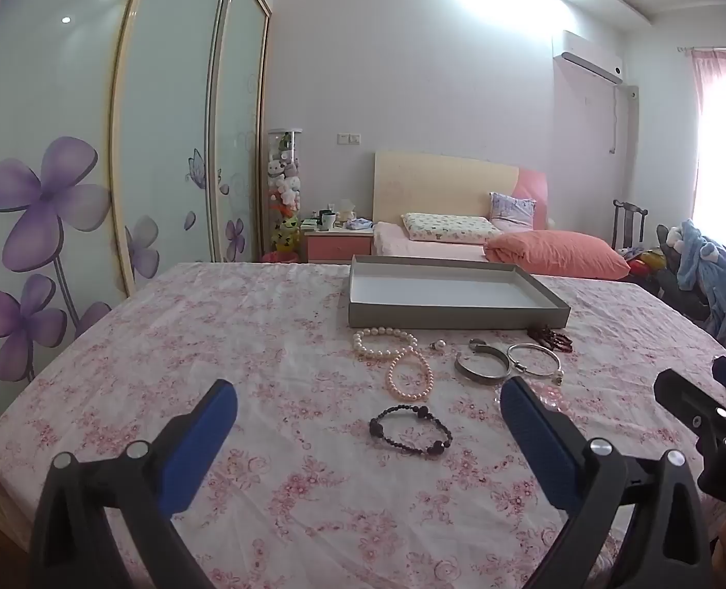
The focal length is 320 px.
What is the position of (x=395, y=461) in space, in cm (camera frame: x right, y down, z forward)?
(2.4, 12.7, 21.6)

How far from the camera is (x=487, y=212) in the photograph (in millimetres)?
2356

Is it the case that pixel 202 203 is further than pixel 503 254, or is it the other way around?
pixel 503 254

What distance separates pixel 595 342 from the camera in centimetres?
37.0

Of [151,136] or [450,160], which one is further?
[450,160]

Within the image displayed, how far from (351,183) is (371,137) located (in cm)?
39.8

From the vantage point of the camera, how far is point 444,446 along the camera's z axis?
22.1cm

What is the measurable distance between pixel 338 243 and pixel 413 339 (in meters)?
1.842

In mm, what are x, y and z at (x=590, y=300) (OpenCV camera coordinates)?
(455, 11, 514)

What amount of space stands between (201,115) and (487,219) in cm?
215.3

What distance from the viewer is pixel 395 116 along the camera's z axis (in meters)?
2.136

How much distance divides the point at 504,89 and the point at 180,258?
2637 mm

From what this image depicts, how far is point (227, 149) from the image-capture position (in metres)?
1.588

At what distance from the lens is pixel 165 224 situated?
109.7 centimetres

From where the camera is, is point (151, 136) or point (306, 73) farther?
point (306, 73)

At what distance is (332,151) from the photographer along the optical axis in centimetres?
223.2

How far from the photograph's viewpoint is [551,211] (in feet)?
8.025
